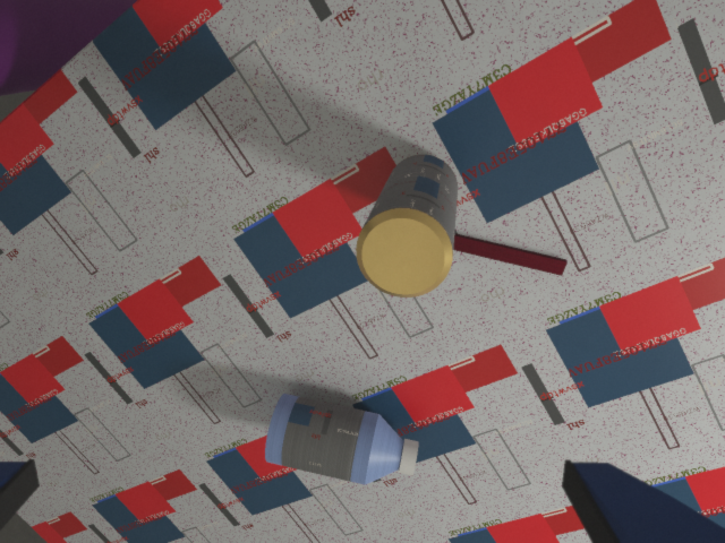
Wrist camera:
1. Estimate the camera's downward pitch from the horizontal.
63°
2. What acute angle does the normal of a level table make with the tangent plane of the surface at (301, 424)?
33°
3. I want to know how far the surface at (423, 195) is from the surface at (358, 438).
248 mm
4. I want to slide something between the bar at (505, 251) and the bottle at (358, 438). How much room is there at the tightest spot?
170 mm
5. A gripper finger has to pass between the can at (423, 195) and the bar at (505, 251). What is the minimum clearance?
17 mm
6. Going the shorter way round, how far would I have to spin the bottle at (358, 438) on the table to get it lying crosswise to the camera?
7°
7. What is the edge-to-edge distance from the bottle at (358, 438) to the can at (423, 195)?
183 mm
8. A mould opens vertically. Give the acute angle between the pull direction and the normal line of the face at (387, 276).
0°
